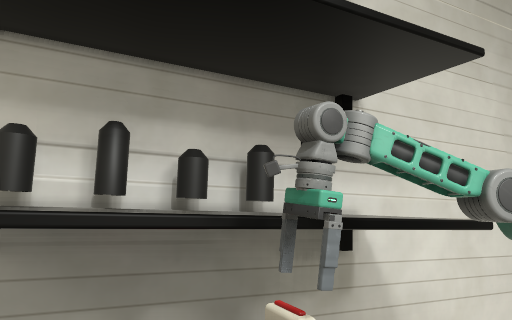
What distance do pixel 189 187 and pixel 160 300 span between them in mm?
405

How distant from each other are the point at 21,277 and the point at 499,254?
7.508ft

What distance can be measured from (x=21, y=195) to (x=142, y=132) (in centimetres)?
40.3

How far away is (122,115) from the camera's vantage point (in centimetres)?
126.3

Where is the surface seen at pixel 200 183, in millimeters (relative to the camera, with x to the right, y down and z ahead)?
(-176, 75, 1198)

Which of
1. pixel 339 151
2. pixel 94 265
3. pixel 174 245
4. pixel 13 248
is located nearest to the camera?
pixel 339 151

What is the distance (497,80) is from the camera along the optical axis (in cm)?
227.2

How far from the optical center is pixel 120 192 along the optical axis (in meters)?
1.096

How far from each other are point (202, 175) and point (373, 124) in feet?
2.173

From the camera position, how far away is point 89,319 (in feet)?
3.800

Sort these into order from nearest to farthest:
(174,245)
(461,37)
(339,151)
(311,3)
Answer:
(339,151), (311,3), (174,245), (461,37)

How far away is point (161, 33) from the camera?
1.120m

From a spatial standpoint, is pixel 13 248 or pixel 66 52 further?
pixel 66 52

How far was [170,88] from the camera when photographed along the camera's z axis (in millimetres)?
1347

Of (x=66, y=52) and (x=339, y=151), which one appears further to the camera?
(x=66, y=52)

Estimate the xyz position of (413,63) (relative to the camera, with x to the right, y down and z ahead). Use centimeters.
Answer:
(53.7, -32.9, 128.7)

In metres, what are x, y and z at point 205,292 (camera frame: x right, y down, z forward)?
(-0.178, 0.467, 1.331)

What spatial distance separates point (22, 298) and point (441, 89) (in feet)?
6.778

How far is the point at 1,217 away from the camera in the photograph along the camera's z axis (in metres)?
0.585

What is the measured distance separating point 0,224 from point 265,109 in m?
1.072

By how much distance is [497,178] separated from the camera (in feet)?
2.218

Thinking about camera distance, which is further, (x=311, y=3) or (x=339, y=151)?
(x=311, y=3)

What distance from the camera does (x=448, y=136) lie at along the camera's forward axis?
2.014 metres
